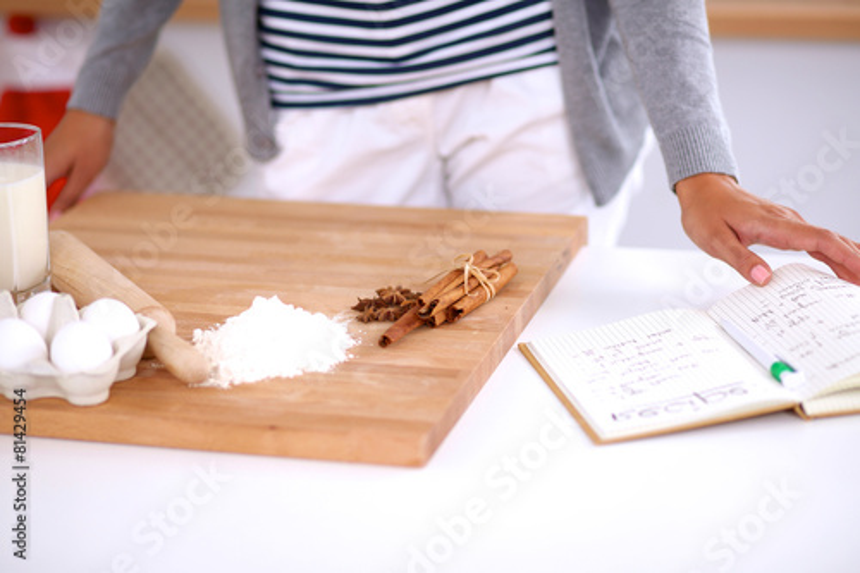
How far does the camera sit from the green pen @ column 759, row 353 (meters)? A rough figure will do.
Roughly 1.10 m

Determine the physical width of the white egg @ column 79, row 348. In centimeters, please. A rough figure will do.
Roughly 4 cm

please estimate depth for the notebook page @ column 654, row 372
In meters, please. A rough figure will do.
Roughly 1.08 m

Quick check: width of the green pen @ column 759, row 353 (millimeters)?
Roughly 9 mm

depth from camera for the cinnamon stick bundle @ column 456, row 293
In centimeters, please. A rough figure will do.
Roughly 116 cm

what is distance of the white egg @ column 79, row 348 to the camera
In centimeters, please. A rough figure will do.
Roughly 101 cm

